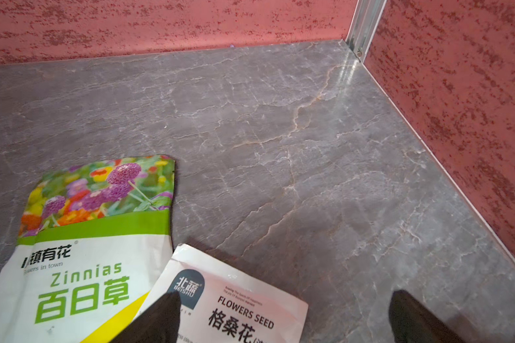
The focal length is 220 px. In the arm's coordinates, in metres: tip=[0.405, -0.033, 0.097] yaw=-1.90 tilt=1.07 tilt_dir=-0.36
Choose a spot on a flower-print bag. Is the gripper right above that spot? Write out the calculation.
Flower-print bag: pixel (82, 259)
Spot straight below the gripper: (276, 321)
Error right in the picture ≈ -0.149 m
Error up in the picture ≈ 0.035 m
Picture right, in the arm's axes = (cos(yaw), sin(yaw)) = (cos(-1.90), sin(-1.90)) = (-0.323, -0.946)
Picture up, in the arm's axes = (-sin(yaw), cos(yaw)) = (0.946, -0.323)
Move = error right × picture right + error up × picture up = -0.149 × (-0.323, -0.946) + 0.035 × (0.946, -0.323) = (0.081, 0.130) m
New position = tip + move = (0.405, -0.033) + (0.081, 0.130) = (0.486, 0.097) m
Length of the move = √(0.081² + 0.130²) = 0.153 m
Lined up (within 0.02 m)? 0.153 ≥ 0.02, so no
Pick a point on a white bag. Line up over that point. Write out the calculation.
White bag: pixel (240, 323)
Spot straight below the gripper: (276, 321)
Error right in the picture ≈ -0.025 m
Error up in the picture ≈ -0.002 m
Picture right, in the arm's axes = (cos(yaw), sin(yaw)) = (cos(-1.90), sin(-1.90)) = (-0.323, -0.946)
Picture up, in the arm's axes = (-sin(yaw), cos(yaw)) = (0.946, -0.323)
Move = error right × picture right + error up × picture up = -0.025 × (-0.323, -0.946) + (-0.002) × (0.946, -0.323) = (0.006, 0.024) m
New position = tip + move = (0.405, -0.033) + (0.006, 0.024) = (0.411, -0.009) m
Length of the move = √(0.006² + 0.024²) = 0.025 m
Already lined up (within 0.02 m)? 0.025 ≥ 0.02, so no
